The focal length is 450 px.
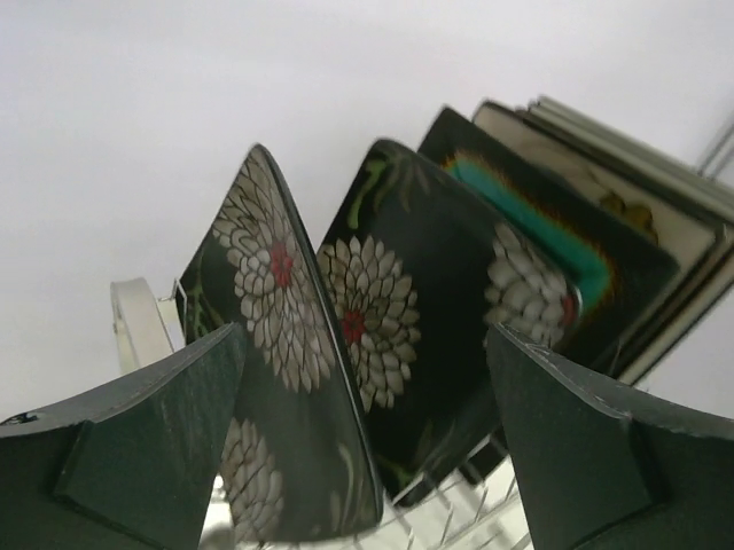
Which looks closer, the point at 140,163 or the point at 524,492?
the point at 524,492

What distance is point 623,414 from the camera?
0.07 metres

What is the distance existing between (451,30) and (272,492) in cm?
45.5

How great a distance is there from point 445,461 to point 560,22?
0.49m

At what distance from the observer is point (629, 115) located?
0.63 metres

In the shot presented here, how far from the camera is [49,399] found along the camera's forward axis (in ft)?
1.86

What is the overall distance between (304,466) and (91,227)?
0.36 m

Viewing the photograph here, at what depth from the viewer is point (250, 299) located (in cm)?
29.6

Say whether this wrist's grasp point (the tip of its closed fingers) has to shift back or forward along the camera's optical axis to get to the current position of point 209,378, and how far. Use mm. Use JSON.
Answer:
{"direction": "back", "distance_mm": 33}

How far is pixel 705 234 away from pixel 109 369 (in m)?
0.64

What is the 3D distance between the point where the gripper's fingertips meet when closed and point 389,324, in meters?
0.19

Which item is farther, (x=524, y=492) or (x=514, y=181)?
(x=514, y=181)

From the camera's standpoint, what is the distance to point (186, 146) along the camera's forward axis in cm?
43.8

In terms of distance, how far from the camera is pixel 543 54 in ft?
1.70

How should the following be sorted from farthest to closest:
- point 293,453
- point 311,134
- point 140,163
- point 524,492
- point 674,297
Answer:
point 311,134 → point 140,163 → point 674,297 → point 293,453 → point 524,492

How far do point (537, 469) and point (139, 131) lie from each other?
1.443ft

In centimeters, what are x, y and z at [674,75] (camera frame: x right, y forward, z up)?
(41.9, 61.1, 28.4)

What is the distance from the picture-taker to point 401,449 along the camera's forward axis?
314 mm

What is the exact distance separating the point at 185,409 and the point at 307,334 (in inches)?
5.25

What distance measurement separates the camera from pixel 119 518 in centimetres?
7.6

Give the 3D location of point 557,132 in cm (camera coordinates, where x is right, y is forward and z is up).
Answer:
(14.5, 34.3, 11.5)

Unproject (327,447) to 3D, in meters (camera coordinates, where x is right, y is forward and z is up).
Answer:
(-0.021, 0.220, -0.081)

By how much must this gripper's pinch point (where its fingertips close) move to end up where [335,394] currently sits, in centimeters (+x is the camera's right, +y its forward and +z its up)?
(-1.4, 5.9, -3.5)

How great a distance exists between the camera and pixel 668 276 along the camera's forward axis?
9.50 inches

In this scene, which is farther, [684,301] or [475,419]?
[684,301]

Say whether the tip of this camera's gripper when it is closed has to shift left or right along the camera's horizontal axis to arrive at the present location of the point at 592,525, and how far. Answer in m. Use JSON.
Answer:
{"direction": "right", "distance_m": 0.042}

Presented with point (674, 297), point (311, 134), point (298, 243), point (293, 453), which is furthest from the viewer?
point (311, 134)
